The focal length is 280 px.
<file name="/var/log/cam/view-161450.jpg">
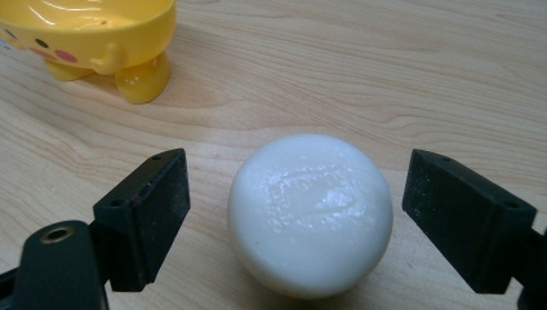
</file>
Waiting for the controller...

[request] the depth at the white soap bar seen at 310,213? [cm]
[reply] ~10.2 cm
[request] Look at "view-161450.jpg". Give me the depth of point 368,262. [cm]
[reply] ~9.7 cm
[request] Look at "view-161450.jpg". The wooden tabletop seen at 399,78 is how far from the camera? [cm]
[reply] ~18.8 cm
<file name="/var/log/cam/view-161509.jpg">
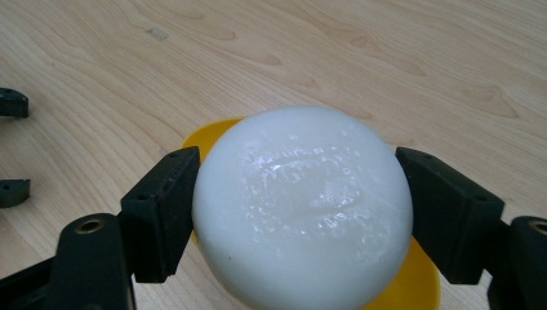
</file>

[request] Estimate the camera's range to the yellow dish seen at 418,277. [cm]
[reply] ~10.8 cm
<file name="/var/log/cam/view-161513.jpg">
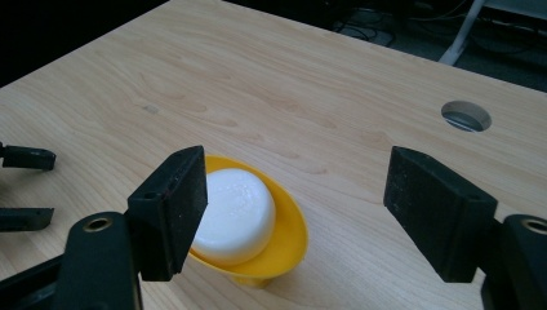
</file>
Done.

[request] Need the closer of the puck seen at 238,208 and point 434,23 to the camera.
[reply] the puck seen at 238,208
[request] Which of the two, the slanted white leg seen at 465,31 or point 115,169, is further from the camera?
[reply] the slanted white leg seen at 465,31
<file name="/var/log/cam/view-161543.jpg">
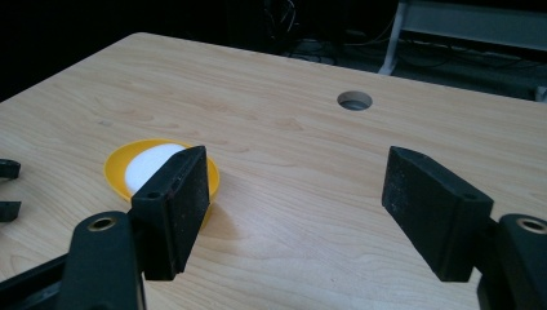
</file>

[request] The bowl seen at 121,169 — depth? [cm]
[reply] ~27.6 cm
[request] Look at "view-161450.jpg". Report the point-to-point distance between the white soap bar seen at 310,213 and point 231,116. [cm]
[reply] ~9.3 cm
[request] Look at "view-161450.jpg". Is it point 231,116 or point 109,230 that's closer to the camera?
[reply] point 109,230
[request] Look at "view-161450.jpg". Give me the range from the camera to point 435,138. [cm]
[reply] ~16.2 cm
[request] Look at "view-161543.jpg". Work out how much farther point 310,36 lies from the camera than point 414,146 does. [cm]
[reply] ~150.5 cm
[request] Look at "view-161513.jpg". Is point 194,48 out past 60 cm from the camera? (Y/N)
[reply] N
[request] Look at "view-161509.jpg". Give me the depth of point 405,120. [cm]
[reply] ~19.7 cm
